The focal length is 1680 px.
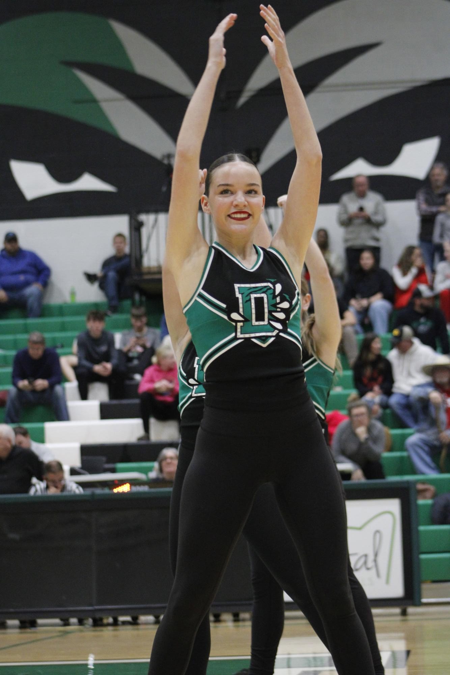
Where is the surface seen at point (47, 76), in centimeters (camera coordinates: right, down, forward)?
(-267, -394, 2535)

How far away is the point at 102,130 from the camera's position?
2524 centimetres

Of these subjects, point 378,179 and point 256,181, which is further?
point 378,179

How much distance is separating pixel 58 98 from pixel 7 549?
14.4 meters

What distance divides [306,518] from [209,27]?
21218mm

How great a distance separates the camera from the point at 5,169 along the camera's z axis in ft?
83.0

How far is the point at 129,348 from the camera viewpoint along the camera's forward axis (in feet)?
66.0

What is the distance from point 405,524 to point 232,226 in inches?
290

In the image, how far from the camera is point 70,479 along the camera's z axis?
46.0 feet

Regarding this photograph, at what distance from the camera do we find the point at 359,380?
17.8m

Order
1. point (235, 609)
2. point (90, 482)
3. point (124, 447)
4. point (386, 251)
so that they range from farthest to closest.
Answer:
1. point (386, 251)
2. point (124, 447)
3. point (90, 482)
4. point (235, 609)

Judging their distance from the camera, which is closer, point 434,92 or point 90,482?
point 90,482

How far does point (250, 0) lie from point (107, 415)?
8.50 meters

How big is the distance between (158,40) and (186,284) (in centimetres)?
2093

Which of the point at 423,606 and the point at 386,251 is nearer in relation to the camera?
the point at 423,606

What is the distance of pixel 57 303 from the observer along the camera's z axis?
24.7m

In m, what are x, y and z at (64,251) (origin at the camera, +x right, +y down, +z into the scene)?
(-2.39, -1.29, 25.11)

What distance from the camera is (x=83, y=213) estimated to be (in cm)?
2535

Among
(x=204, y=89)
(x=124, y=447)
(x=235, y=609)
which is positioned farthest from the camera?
(x=124, y=447)

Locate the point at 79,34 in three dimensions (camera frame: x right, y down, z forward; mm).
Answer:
(-2186, -4565, 25347)

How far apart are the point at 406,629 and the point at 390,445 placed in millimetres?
6544

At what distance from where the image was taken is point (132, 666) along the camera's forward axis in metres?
8.08

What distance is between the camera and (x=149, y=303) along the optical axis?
23814 millimetres
